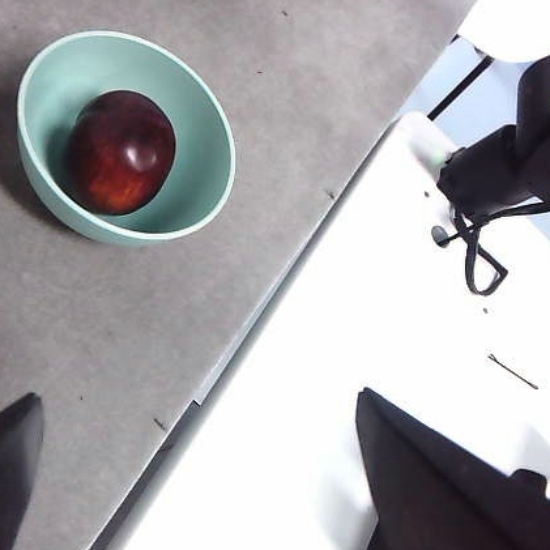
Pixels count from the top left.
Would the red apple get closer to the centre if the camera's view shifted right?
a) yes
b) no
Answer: b
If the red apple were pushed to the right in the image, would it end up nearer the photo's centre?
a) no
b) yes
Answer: b
